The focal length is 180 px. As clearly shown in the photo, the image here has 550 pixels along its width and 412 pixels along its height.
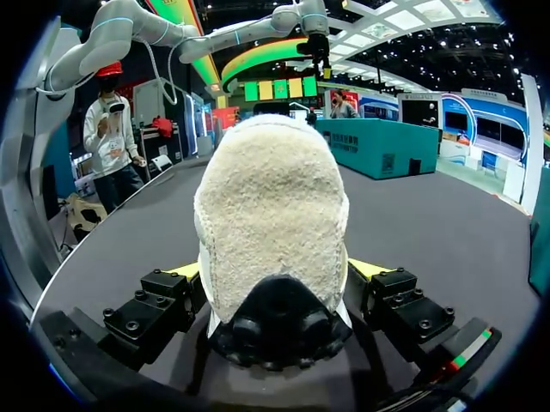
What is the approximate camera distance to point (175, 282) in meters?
0.07

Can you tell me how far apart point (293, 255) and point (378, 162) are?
15.43 inches

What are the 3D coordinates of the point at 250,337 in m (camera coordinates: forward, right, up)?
(0.045, -0.009, -0.045)

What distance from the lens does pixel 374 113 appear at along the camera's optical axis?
16.680 ft

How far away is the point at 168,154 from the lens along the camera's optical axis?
2.02m

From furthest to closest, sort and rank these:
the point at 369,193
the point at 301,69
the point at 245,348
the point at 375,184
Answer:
the point at 301,69 → the point at 375,184 → the point at 369,193 → the point at 245,348

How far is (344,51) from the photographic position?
4.40m

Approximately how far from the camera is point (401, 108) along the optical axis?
491.8 centimetres

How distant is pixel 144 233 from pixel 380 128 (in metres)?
0.49

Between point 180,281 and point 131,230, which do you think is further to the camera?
point 131,230

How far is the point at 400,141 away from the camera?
35.0cm

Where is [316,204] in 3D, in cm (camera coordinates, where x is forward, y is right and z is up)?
(6.0, 1.3, -0.2)

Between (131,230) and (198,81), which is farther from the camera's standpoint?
(198,81)

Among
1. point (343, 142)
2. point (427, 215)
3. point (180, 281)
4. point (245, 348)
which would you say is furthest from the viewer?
point (343, 142)

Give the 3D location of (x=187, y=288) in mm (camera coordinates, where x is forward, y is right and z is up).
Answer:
(73, -43, -44)

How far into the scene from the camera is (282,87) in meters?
5.60

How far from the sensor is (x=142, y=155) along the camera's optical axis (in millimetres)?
1510

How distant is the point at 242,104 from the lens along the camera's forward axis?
19.906ft

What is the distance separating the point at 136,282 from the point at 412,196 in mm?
439

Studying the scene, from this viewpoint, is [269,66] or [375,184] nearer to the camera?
[375,184]

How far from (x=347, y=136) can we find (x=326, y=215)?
1.537ft

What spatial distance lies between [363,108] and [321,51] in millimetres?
6028

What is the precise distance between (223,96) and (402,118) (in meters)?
6.75
